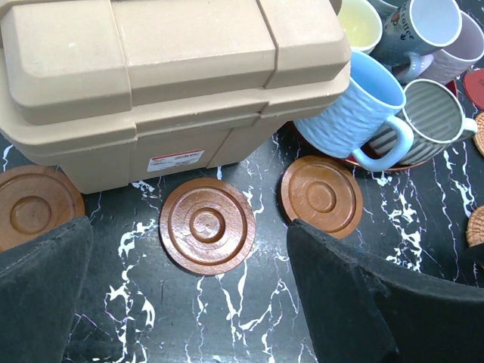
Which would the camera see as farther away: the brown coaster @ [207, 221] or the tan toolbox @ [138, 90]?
The brown coaster is deeper.
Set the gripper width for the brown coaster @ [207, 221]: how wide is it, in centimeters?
Looks like 10.9 centimeters.
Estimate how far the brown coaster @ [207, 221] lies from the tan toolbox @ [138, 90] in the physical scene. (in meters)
It comes to 0.218 meters.
